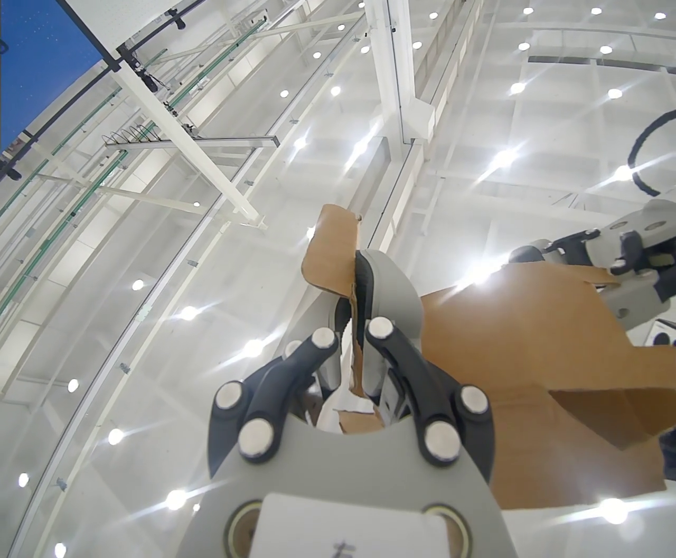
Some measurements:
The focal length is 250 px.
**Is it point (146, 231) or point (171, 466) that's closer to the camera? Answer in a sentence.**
Point (171, 466) is nearer.

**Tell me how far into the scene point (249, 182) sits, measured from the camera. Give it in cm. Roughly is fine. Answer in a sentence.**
That's 449 cm.

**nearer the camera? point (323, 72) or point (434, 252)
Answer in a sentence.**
It's point (434, 252).

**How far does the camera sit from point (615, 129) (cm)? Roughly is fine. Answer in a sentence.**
That's 349 cm.

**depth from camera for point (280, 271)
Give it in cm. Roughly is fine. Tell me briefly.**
Approximately 414 cm.

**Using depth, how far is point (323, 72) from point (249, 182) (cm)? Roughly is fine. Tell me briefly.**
Around 276 cm, point to point.

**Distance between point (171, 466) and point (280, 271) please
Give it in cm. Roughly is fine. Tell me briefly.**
About 319 cm apart.

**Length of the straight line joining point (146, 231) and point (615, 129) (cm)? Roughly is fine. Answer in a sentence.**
The distance is about 765 cm.

